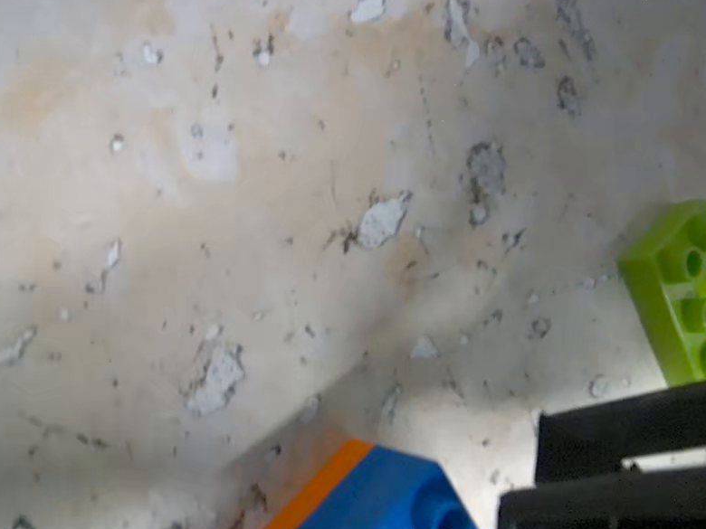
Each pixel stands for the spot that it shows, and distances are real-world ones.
[request] Quick check: how far is pixel 546,254 from pixel 193,498?
[reply] 116 millimeters
[request] How far away does pixel 586,237 sit from the point where this was shot?
[reply] 193 millimeters
[request] distance from camera to pixel 662,89?
[reply] 218 millimeters
[request] Which is the more faraway one, pixel 546,254 or pixel 623,445?
[reply] Pixel 546,254
[request] For this image, is pixel 193,498 less than 180 millimeters away from the camera?
[reply] Yes
[request] Could you tell me how far apart pixel 586,237 and pixel 623,445 really are?
[reply] 82 millimeters
[request] Find the distance between pixel 91,93 and the camera.
[reply] 116 millimeters
